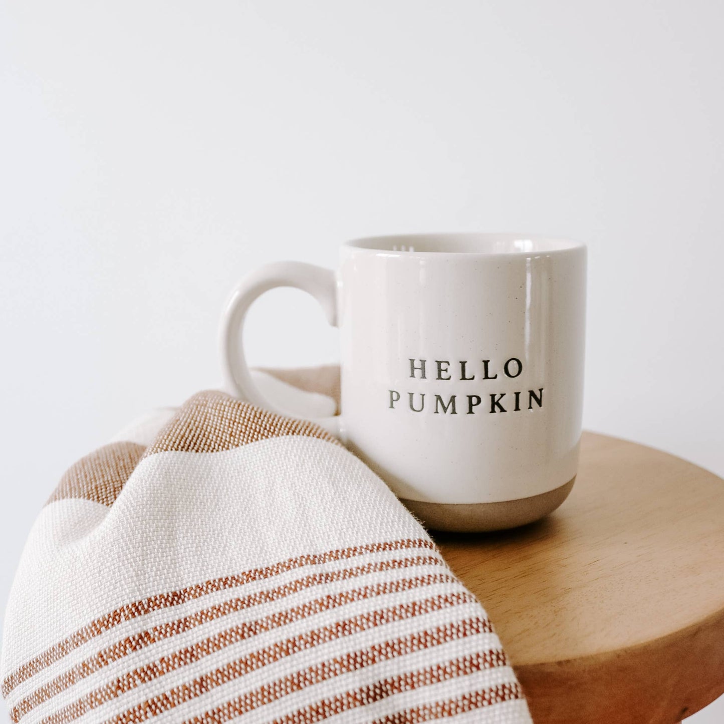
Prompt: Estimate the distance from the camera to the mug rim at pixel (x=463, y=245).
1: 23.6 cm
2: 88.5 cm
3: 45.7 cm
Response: 3

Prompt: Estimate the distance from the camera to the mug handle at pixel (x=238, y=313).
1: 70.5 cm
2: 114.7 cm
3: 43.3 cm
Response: 3

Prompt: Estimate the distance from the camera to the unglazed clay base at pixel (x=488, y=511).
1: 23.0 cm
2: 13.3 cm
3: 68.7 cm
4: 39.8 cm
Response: 4

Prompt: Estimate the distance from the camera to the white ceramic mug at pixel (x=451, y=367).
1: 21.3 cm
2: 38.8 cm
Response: 2

